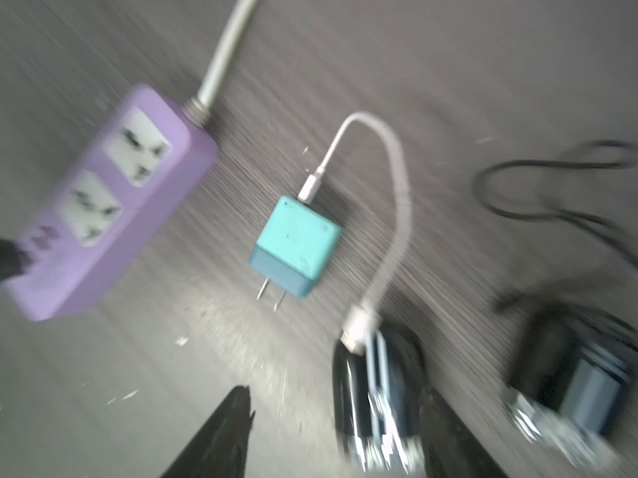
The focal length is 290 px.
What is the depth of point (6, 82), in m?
0.232
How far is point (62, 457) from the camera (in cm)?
22.4
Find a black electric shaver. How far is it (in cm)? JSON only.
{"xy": [375, 391], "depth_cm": 15.3}
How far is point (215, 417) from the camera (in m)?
0.078
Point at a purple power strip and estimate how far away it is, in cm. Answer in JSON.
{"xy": [113, 202], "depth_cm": 18.2}
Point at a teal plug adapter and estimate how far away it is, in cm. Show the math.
Position in the image: (296, 251)
Edge pixels: (275, 283), (314, 211)
Span in the image = sqrt((314 - 275)^2 + (283 - 211)^2) = 82 px
Actual span: about 4.4 cm
Depth = focal length * actual span / span in the image = 290 * 4.4 / 82 = 15.6 cm
